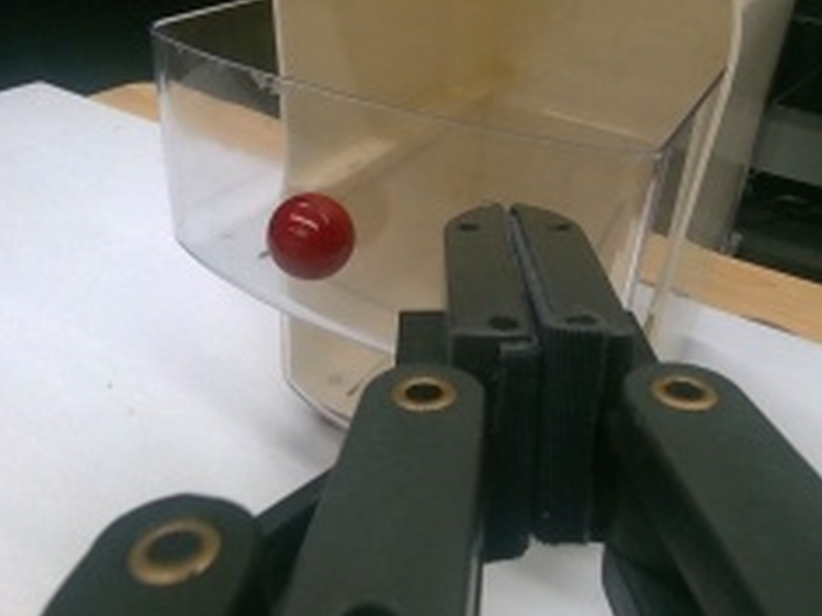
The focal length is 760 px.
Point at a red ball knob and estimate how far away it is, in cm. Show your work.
Pixel: (313, 232)
Opposite edges: (267, 236), (355, 236)
Apparent span = 355 − 267 = 88 px
Physical span ≈ 1.7 cm
Depth = focal length × physical span / apparent span = 760 × 1.7 / 88 = 14.7 cm
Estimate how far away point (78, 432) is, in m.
0.28
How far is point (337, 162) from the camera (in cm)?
14.9
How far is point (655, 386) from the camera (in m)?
0.07
